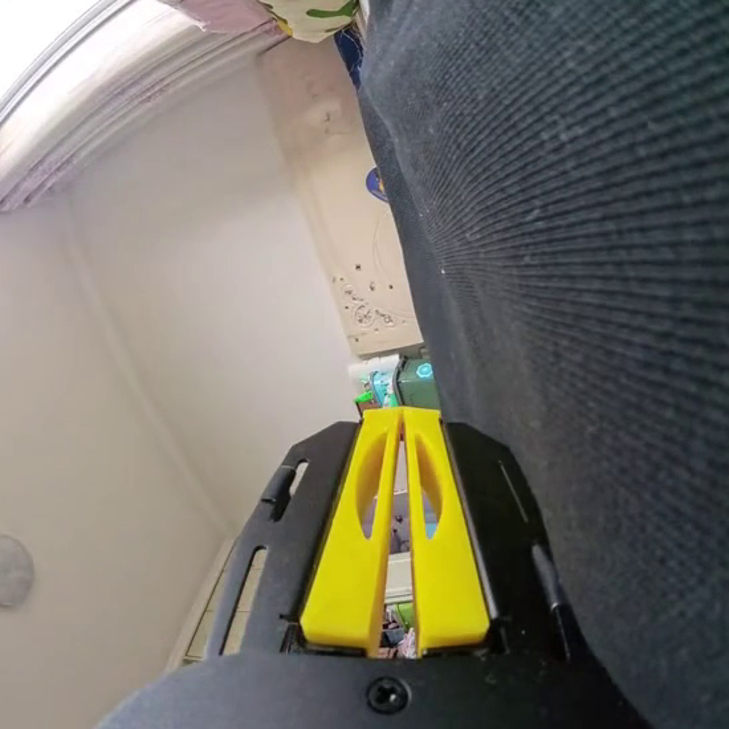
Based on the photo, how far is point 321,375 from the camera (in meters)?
2.834

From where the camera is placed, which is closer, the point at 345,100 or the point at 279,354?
the point at 345,100

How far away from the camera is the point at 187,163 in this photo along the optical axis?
240.1cm

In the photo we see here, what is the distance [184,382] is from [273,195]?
1.712 meters

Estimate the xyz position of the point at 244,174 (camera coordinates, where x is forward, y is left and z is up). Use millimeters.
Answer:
(2388, 851, 1334)

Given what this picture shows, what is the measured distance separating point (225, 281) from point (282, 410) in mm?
1105

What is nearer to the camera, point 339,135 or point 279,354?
point 339,135

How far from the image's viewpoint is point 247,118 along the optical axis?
222.7cm

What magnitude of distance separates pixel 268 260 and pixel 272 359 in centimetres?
75.1

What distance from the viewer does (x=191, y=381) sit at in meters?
3.037

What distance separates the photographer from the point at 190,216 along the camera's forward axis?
8.348ft

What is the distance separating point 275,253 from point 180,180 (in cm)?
95.9

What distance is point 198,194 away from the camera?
8.133 ft

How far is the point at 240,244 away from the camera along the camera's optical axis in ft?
8.426

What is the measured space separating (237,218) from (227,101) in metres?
0.863

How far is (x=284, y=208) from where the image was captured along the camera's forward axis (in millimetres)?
2434

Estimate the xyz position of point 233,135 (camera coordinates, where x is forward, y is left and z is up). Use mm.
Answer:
(2292, 933, 1607)

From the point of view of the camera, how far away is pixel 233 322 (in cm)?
279.3

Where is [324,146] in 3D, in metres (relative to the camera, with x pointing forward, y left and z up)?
(2.224, 0.284, 1.421)

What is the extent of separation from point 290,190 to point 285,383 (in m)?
1.428
